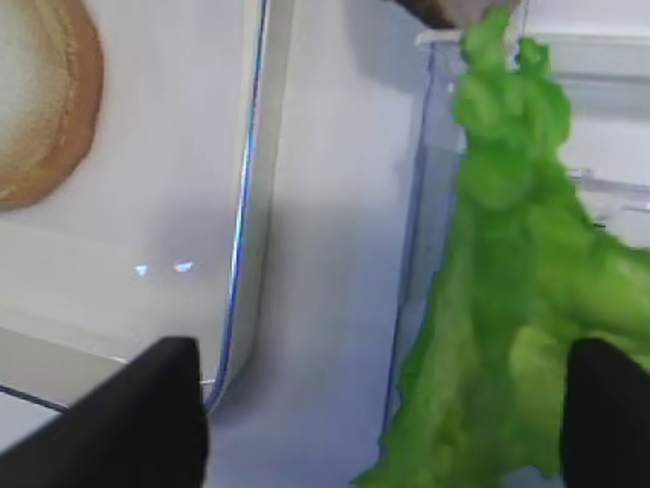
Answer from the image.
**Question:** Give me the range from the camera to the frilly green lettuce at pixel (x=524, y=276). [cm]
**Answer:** 11.8 centimetres

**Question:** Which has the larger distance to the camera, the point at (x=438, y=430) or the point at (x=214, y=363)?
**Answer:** The point at (x=214, y=363)

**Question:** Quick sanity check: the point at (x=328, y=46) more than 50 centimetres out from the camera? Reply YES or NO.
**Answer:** NO

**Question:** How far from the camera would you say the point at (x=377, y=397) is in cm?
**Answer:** 22.0 centimetres

